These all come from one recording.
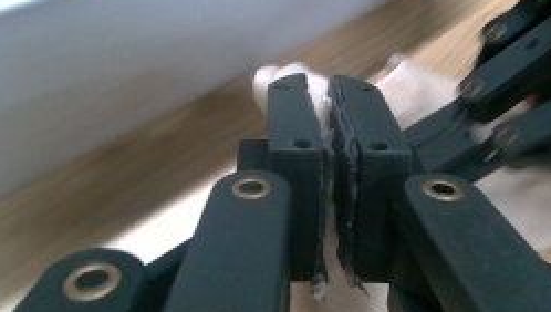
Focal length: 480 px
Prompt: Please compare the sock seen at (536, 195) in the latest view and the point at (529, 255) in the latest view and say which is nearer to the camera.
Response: The point at (529, 255) in the latest view

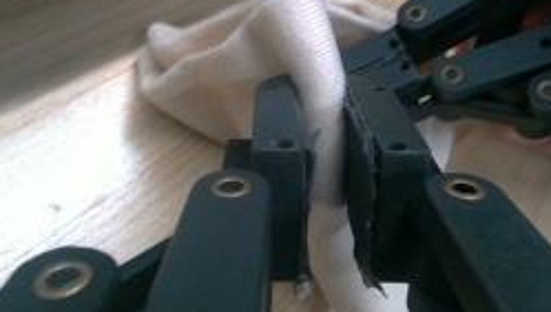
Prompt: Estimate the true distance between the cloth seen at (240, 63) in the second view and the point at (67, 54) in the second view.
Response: 6.0 cm

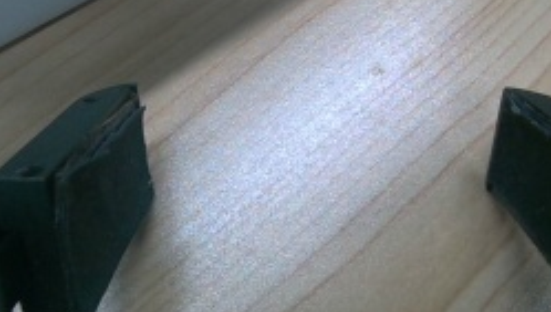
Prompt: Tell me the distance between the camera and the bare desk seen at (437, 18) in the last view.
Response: 12.2 cm

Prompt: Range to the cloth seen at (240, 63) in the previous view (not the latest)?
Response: 10.2 cm

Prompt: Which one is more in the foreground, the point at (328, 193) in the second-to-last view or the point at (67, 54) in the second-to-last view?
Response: The point at (328, 193) in the second-to-last view

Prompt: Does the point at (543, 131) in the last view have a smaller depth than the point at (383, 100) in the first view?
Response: Yes

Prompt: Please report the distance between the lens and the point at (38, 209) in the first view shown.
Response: 15.6 cm

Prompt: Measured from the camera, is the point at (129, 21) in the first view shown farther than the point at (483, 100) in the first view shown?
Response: No

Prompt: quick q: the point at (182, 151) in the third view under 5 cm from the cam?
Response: No

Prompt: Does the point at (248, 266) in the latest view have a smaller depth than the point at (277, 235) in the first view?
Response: No

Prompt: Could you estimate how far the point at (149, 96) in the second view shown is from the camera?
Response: 13.4 cm

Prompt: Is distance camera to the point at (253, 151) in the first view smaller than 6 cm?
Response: No

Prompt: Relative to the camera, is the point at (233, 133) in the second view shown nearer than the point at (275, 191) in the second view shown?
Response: No

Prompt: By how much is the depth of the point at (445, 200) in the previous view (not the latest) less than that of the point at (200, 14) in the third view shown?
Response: 5.1 cm

